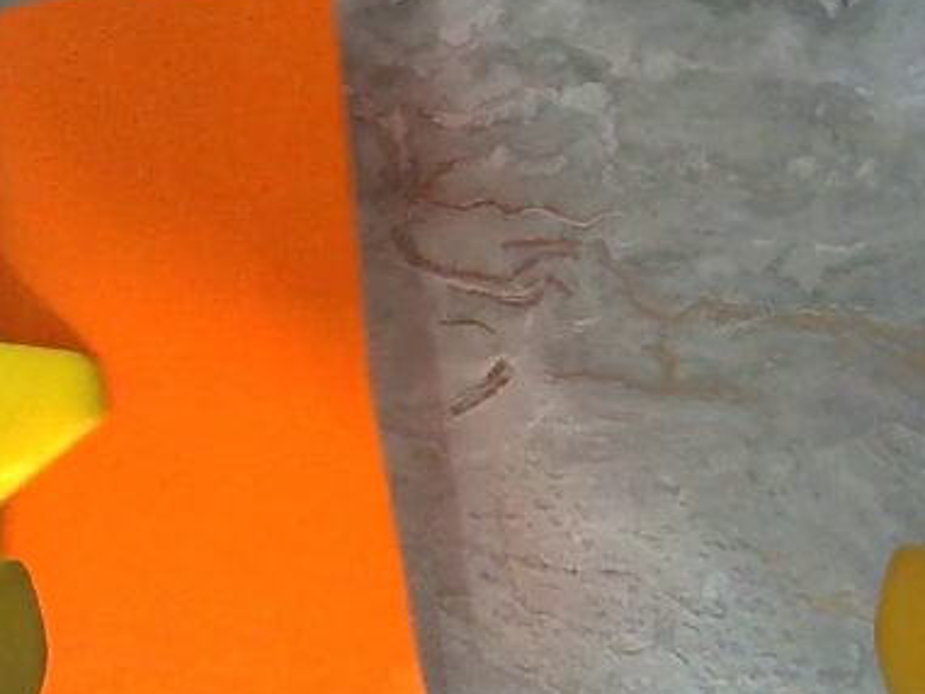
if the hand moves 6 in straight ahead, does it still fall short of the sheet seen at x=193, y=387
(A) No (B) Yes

A

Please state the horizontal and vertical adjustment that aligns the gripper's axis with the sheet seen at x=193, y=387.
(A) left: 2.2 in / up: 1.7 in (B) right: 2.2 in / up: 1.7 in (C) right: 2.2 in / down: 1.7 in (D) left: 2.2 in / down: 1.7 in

D

